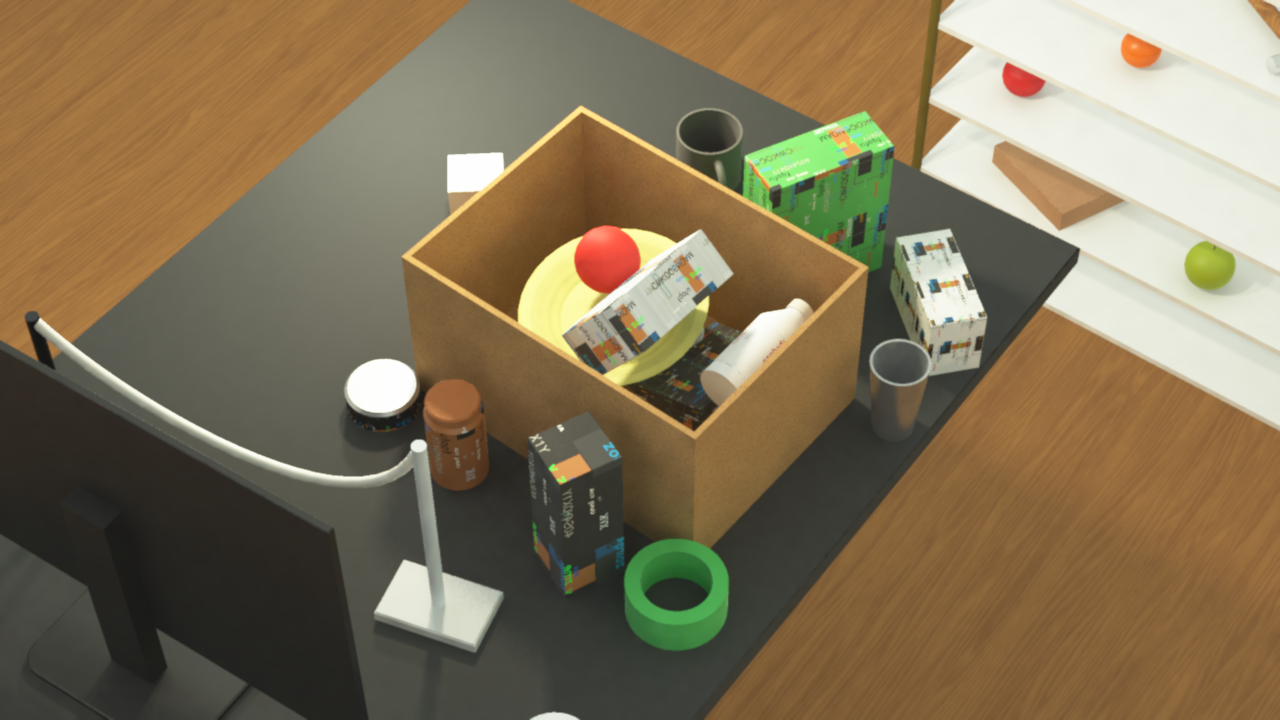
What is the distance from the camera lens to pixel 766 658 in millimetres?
3390

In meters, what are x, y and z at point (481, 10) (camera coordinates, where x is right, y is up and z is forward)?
(-0.211, 0.465, 3.044)

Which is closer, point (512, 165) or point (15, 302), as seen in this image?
point (512, 165)

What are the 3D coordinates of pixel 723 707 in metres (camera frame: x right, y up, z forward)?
(0.122, -0.507, 3.336)

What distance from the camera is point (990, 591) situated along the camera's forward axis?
3.466 m

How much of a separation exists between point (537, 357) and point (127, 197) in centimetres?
182.5

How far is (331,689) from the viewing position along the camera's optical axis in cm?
216.0

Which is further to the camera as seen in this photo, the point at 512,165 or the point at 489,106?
the point at 489,106

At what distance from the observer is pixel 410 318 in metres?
2.529

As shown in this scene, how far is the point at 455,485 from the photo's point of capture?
251.2 cm

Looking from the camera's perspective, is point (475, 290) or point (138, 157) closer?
point (475, 290)

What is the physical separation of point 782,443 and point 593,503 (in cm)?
26.5

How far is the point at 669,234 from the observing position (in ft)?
8.648

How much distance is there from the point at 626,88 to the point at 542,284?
1.548 ft

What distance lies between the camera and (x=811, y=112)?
4.146 m

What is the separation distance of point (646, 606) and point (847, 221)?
55.0cm

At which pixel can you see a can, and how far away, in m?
(383, 395), 2.569 m

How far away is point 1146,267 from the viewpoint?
3.665 meters
